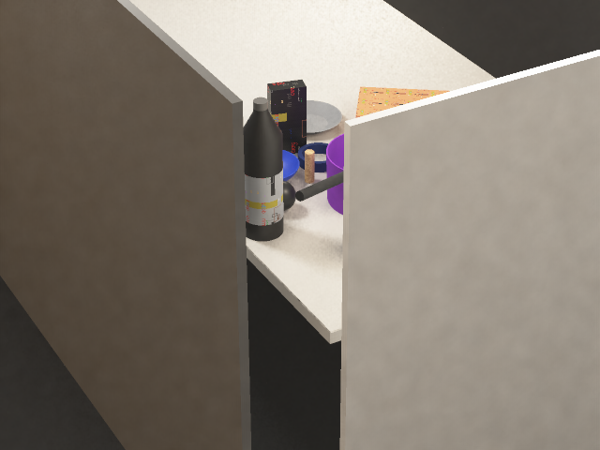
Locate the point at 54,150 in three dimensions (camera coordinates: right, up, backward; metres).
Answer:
(-0.561, 0.170, -3.655)

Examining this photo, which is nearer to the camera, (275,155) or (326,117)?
(275,155)

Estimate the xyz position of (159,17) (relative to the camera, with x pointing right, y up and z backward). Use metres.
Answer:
(-0.375, 0.555, -4.272)

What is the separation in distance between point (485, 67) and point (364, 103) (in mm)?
452

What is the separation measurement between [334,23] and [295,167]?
79.1 centimetres

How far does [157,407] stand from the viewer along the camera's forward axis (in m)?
3.499

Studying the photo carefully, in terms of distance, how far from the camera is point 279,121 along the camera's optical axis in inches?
141.92

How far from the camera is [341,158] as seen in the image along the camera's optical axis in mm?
3529

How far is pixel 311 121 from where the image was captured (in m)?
3.780

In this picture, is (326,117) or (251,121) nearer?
(251,121)

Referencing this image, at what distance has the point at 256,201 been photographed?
3.301 meters

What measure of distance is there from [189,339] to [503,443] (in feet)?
2.367

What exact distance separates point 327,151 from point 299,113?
200 millimetres

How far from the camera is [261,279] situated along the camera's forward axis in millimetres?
4406

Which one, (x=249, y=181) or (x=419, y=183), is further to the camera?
(x=249, y=181)

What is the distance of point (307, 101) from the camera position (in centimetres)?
382.5

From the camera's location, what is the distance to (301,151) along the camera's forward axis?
11.883 ft

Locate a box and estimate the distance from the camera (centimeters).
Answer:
(289, 112), 359.8 centimeters
